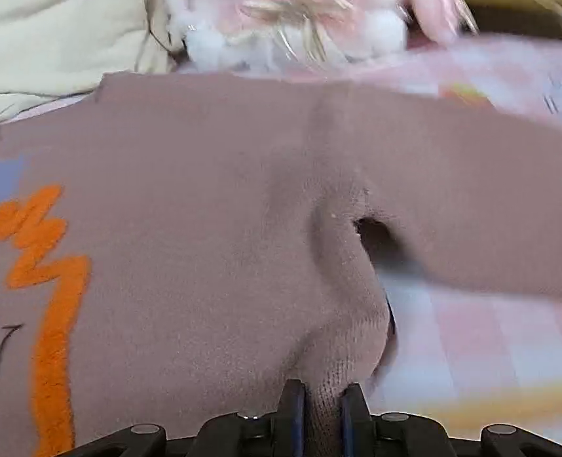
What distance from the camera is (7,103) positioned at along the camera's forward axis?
13.82 inches

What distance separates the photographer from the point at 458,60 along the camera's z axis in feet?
1.109

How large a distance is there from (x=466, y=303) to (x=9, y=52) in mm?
394

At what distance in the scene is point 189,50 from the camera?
1.114 ft

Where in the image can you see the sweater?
(216, 208)

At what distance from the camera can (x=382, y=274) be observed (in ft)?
0.600

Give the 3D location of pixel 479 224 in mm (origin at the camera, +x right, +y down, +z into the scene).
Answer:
(77, -3, 178)

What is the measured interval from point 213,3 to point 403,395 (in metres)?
0.278

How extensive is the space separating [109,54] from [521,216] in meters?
0.314

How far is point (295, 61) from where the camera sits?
325 mm

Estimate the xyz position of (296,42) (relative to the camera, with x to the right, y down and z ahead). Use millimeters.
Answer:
(9, -127, 318)

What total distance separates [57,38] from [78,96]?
5.8cm

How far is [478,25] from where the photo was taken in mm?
376

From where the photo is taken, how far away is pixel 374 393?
164 mm

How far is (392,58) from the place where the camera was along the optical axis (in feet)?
1.100
